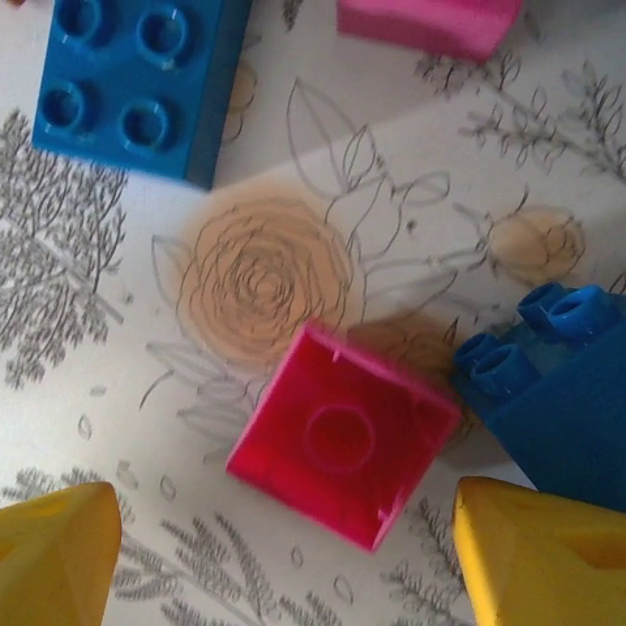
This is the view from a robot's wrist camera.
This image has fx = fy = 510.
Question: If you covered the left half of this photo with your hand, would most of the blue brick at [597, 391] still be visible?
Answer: yes

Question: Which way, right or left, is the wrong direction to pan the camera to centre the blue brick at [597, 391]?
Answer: left

